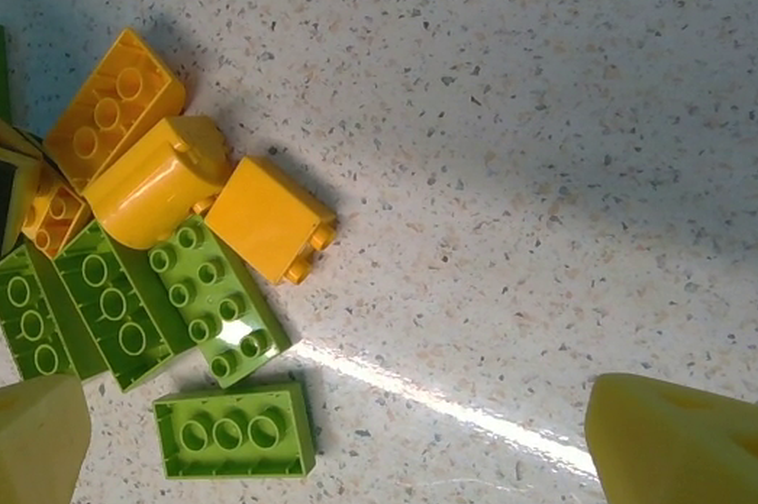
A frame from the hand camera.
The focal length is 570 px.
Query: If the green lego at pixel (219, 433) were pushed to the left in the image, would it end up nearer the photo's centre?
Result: No
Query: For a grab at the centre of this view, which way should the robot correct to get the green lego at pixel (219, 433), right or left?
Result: Left
